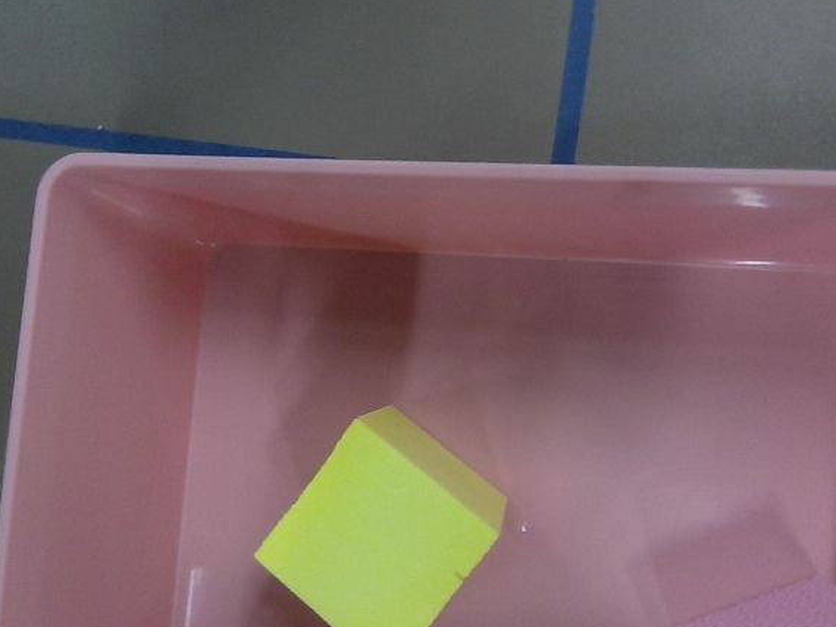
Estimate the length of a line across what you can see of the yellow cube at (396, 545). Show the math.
Physical size: about 5.9 cm
Endpoints: (312, 481), (455, 590)
Apparent size = sqrt((455 - 312)^2 + (590 - 481)^2) = 180 px
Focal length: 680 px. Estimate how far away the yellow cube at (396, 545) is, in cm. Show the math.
Depth = focal length * physical size / apparent size = 680 * 5.9 / 180 = 22.3 cm
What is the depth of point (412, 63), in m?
0.300
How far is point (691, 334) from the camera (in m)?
0.271
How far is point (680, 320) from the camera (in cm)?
27.2
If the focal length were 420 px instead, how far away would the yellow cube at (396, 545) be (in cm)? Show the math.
Depth = focal length * physical size / apparent size = 420 * 5.9 / 180 = 13.8 cm
